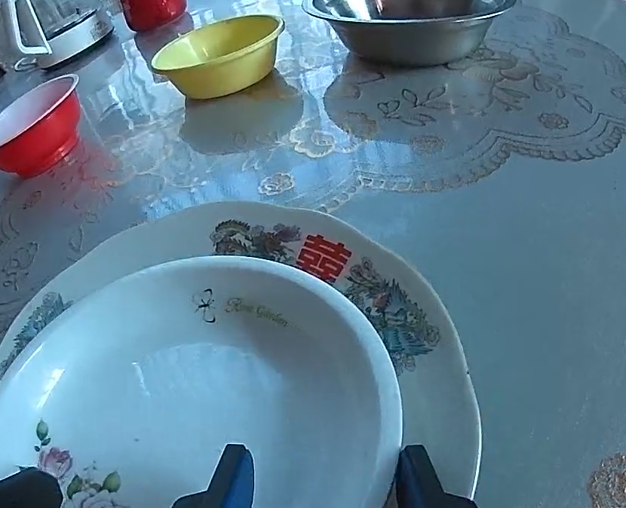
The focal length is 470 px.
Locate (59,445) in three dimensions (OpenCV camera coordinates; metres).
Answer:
(-0.098, 0.069, 0.147)

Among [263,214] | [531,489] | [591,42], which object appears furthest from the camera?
[591,42]

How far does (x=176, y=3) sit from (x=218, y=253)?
545 millimetres

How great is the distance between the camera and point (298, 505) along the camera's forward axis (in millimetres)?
126

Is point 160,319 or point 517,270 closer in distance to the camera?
point 160,319

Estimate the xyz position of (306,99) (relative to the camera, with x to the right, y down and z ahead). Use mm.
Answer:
(-5, -117, 336)

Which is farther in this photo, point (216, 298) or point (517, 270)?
point (517, 270)

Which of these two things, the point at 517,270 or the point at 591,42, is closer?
the point at 517,270

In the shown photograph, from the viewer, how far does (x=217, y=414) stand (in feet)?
0.51

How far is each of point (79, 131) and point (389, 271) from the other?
370 millimetres

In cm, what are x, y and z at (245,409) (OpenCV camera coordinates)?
(-2.4, 5.4, 15.4)

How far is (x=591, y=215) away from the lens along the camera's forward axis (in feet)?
0.70

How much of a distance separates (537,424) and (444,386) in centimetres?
5.5

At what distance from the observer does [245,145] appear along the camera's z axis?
0.31m

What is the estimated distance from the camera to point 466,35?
1.027 feet

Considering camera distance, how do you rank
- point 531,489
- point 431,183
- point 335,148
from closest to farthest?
1. point 531,489
2. point 431,183
3. point 335,148

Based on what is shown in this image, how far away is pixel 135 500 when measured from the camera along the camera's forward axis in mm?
135

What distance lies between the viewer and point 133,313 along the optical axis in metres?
0.17

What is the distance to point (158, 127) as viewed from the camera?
0.36 metres

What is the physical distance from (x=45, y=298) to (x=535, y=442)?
21.7 cm

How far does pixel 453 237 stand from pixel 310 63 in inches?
9.34

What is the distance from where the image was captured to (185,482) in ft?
0.46

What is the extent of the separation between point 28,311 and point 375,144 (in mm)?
215
